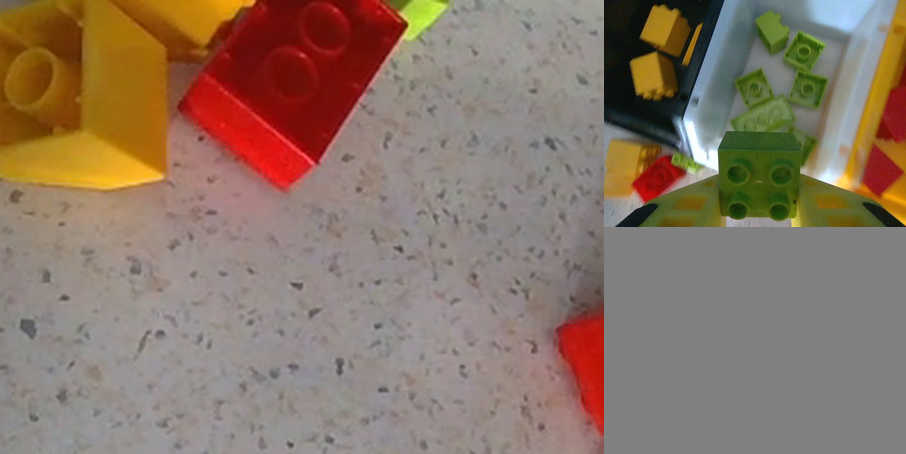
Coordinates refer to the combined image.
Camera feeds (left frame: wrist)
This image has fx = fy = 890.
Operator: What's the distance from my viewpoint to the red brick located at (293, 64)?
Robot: The red brick located at (293, 64) lies at roughly 0.204m from the camera.
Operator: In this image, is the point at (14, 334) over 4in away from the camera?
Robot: Yes.
